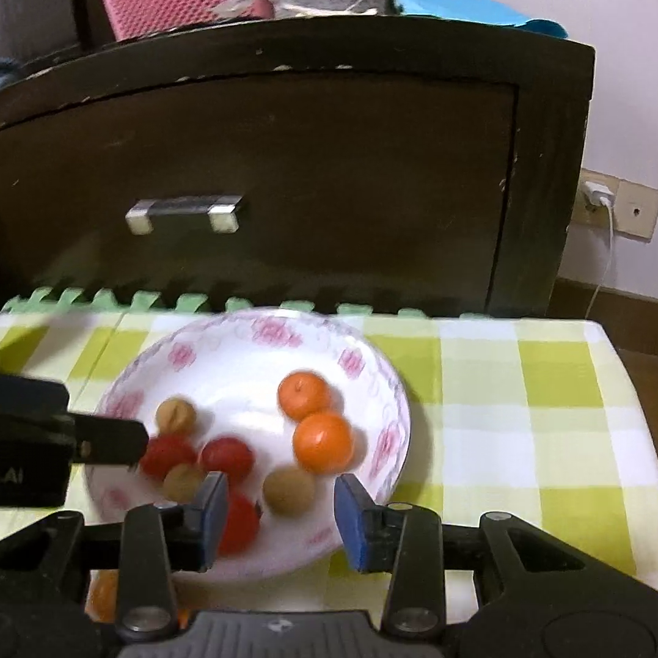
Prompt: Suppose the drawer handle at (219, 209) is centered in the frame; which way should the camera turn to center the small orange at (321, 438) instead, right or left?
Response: Right

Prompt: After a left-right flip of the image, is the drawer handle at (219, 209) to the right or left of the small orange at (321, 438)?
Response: Right

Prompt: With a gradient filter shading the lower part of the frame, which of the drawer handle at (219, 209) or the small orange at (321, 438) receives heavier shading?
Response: The small orange

